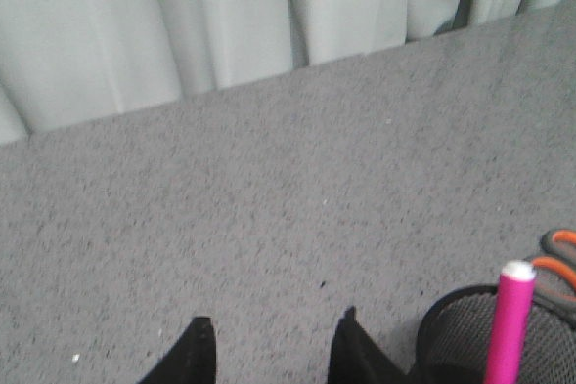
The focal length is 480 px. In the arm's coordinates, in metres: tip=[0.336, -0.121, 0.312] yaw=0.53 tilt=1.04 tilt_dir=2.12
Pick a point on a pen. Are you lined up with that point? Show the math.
Pen: at (506, 357)
Spot straight below the gripper: below the picture
Offset right in the picture ≈ 0.116 m
Offset up in the picture ≈ 0.050 m
Picture right, in the arm's axes = (cos(yaw), sin(yaw)) = (cos(0.53), sin(0.53)) = (0.863, 0.506)
Picture up, in the arm's axes = (-sin(yaw), cos(yaw)) = (-0.506, 0.863)
Move = offset right × picture right + offset up × picture up = 0.116 × (0.863, 0.506) + 0.050 × (-0.506, 0.863) = (0.075, 0.102) m
Goal = tip + move = (0.336, -0.121) + (0.075, 0.102) = (0.411, -0.019) m
Distance to move = √(0.075² + 0.102²) = 0.127 m
Lined up (within 0.02 m)? 0.127 ≥ 0.02, so no
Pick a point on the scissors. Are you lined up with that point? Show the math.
Scissors: at (564, 266)
Spot straight below the gripper: below the picture
Offset right in the picture ≈ 0.222 m
Offset up in the picture ≈ 0.156 m
Picture right, in the arm's axes = (cos(yaw), sin(yaw)) = (cos(0.53), sin(0.53)) = (0.863, 0.506)
Picture up, in the arm's axes = (-sin(yaw), cos(yaw)) = (-0.506, 0.863)
Move = offset right × picture right + offset up × picture up = 0.222 × (0.863, 0.506) + 0.156 × (-0.506, 0.863) = (0.113, 0.247) m
Goal = tip + move = (0.336, -0.121) + (0.113, 0.247) = (0.449, 0.126) m
Distance to move = √(0.113² + 0.247²) = 0.272 m
Lined up (within 0.02 m)? 0.272 ≥ 0.02, so no
